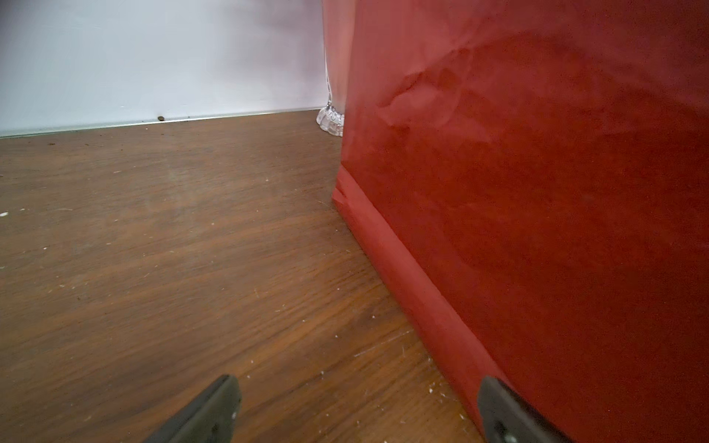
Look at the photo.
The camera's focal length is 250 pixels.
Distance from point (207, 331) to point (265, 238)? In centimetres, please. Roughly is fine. 9
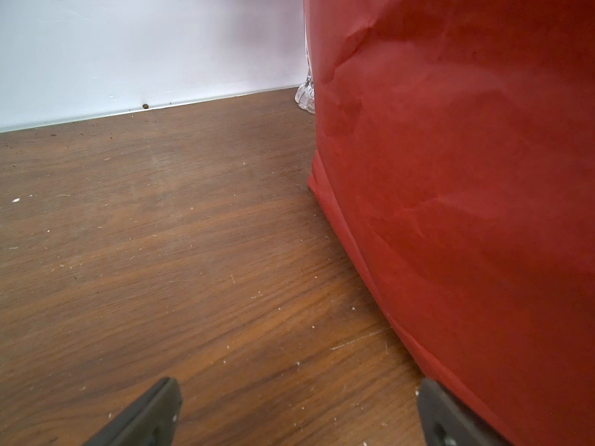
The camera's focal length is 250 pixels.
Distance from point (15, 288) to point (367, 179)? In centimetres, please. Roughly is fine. 28
